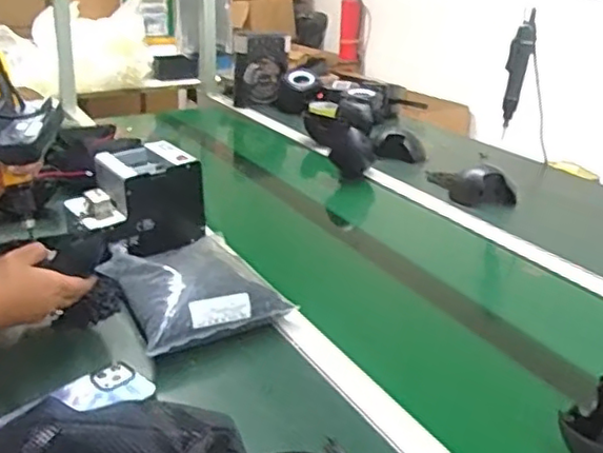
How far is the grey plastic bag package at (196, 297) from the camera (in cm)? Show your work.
Opposite edges: (145, 346), (294, 306)
Real size ~ 20.5 cm
Size in the image = sqrt((294 - 145)**2 + (346 - 306)**2) = 154 px
Focal length ~ 650 px
Distance = focal length * real size / size in the image = 650 * 20.5 / 154 = 86.5 cm
